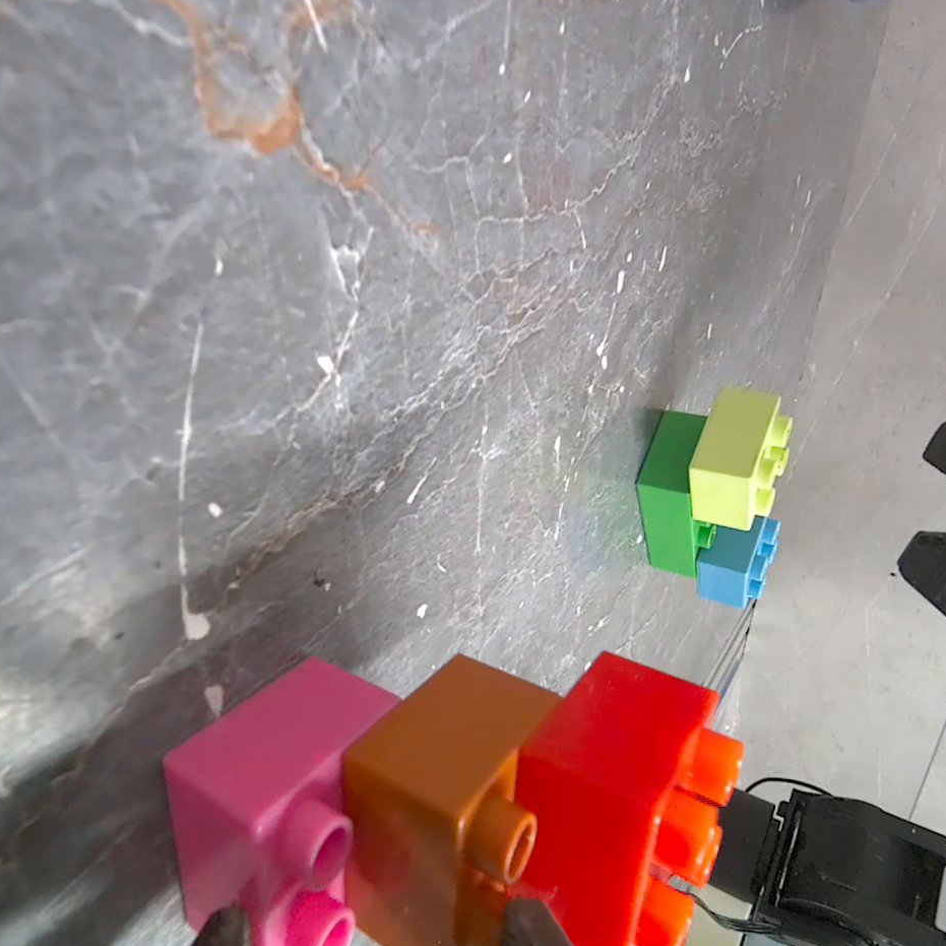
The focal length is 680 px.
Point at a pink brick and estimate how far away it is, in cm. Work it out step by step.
Location: (264, 830)
Endpoints: (170, 803), (350, 839)
Size in the image = √((350 - 170)² + (839 - 803)²) = 184 px
Real size ≈ 2.5 cm
Distance from the camera = focal length × real size / size in the image = 680 × 2.5 / 184 = 9.2 cm
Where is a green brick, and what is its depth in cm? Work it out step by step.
Location: (677, 533)
Endpoints: (668, 410), (679, 573)
Size in the image = √((679 - 668)² + (573 - 410)²) = 163 px
Real size ≈ 6.8 cm
Distance from the camera = focal length × real size / size in the image = 680 × 6.8 / 163 = 28.4 cm
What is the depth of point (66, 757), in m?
0.08
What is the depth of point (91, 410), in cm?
7.4
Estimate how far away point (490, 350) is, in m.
0.14
